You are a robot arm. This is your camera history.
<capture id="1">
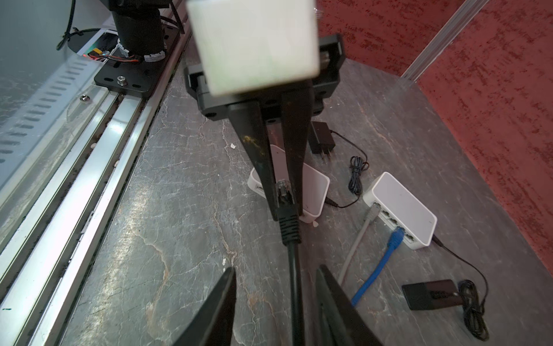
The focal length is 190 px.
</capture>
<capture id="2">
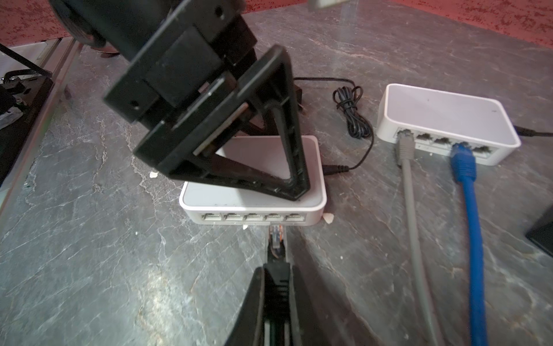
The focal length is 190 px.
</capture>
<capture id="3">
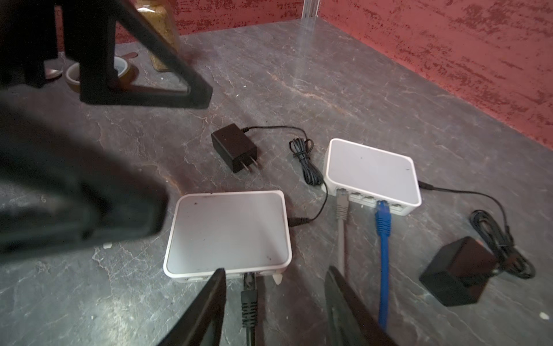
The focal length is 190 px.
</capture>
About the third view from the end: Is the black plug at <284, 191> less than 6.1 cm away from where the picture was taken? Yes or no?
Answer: no
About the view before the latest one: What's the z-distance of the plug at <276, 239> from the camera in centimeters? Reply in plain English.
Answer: I'd say 9.9 cm.
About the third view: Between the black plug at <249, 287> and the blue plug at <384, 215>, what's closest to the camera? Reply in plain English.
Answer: The nearer one is the black plug.
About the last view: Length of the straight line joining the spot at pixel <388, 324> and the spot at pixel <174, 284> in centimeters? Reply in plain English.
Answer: It comes to 18.2 cm.
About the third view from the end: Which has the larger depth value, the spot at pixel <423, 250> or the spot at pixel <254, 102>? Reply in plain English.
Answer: The more distant is the spot at pixel <423, 250>.
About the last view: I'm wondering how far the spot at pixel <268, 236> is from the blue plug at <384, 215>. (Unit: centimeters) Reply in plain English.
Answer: Straight line: 12.3 cm.
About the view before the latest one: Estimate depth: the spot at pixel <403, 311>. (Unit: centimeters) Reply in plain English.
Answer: It's about 11.2 cm away.
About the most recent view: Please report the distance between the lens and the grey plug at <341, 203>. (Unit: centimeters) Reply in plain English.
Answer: That's 20.5 cm.
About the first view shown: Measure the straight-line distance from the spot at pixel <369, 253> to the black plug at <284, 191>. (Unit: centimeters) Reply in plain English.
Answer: My estimate is 20.5 cm.
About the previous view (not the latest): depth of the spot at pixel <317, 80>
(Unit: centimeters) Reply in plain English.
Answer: It's 27.2 cm away.
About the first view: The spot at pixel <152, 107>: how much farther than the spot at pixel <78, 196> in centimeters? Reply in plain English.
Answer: Around 8.7 cm, I think.
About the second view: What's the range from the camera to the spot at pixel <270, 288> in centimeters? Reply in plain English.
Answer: Close to 8.7 cm.
